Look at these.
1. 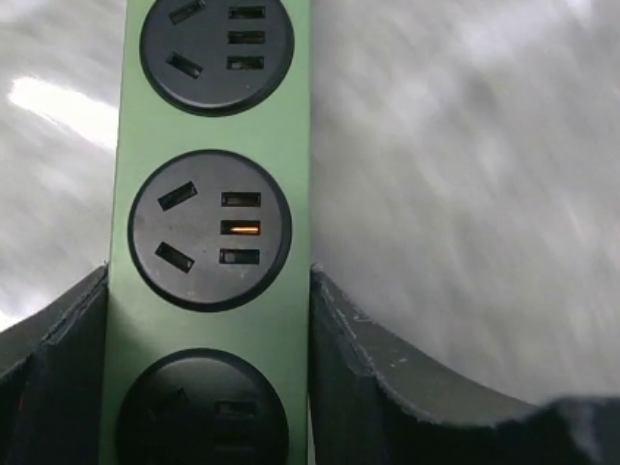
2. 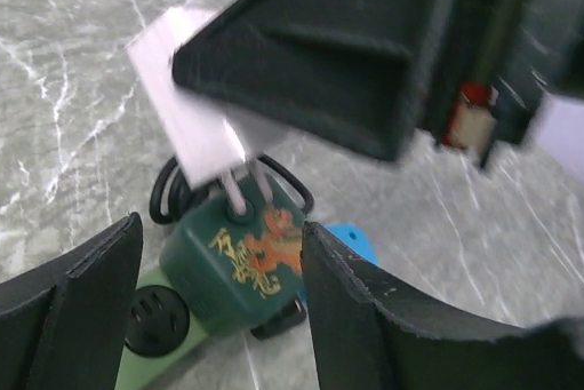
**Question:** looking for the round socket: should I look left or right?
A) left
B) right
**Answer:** A)

